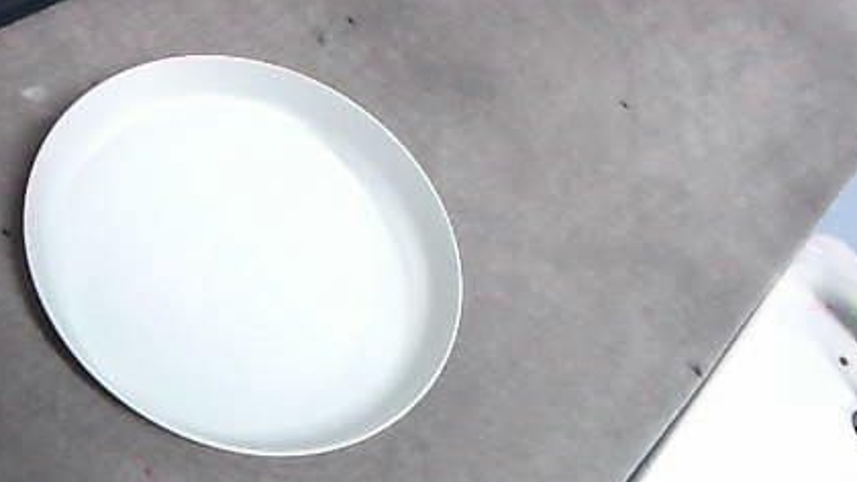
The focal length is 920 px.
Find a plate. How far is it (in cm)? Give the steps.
Position in the image: (239, 252)
Edges: (37, 153), (447, 358)
Size in the image = sqrt((447 - 37)^2 + (358 - 153)^2) = 458 px
Physical size ≈ 18.9 cm
Depth = focal length * physical size / size in the image = 920 * 18.9 / 458 = 38.0 cm
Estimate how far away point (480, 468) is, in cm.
40.0
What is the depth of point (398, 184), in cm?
43.1
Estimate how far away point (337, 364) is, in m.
0.391
